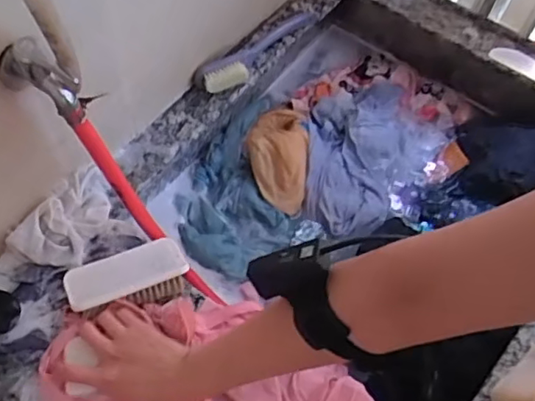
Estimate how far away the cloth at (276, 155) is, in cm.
89.6
